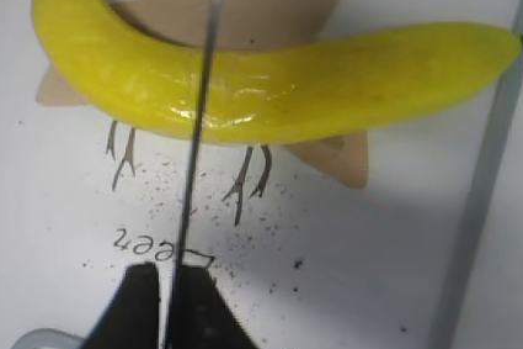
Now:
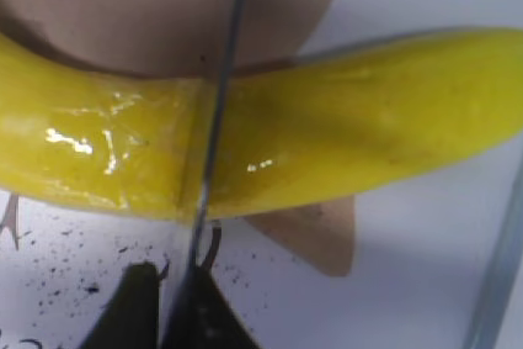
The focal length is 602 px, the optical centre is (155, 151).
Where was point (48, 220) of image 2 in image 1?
[153, 155]
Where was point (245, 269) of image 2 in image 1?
[289, 185]
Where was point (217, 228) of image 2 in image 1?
[268, 155]
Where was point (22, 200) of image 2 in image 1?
[136, 141]
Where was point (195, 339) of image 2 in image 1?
on the gripper
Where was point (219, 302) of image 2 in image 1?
on the gripper
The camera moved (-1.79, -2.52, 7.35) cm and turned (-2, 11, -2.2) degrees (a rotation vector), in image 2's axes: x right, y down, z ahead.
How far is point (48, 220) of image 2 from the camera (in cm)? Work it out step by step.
Same point in image 1: (153, 155)
Lens distortion: small
Corrected for the turn = (153, 155) rotated by (2, -11, 2.2) degrees = (36, 131)
Shift in y = 131 − 220 = -89 px
Pixels from centre = 131 − 151 = -20 px
Depth = (focal length × move down − pixels from centre × move ahead) / shift = (602 × (-2.52) − (-20) × 7.35) / (-89) = (-1517.04 − (-147)) / (-89) = -1370.04 / (-89) = 15.4 cm
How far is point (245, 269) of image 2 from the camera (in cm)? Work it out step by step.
Same point in image 1: (289, 185)
Lens distortion: small
Corrected for the turn = (289, 185) rotated by (2, -11, 2.2) degrees = (170, 166)
Shift in y = 166 − 269 = -103 px
Pixels from centre = 166 − 151 = 15 px
Depth = (focal length × move down − pixels from centre × move ahead) / shift = (602 × (-2.52) − 15 × 7.35) / (-103) = (-1517.04 − 110.25) / (-103) = -1627.29 / (-103) = 15.8 cm
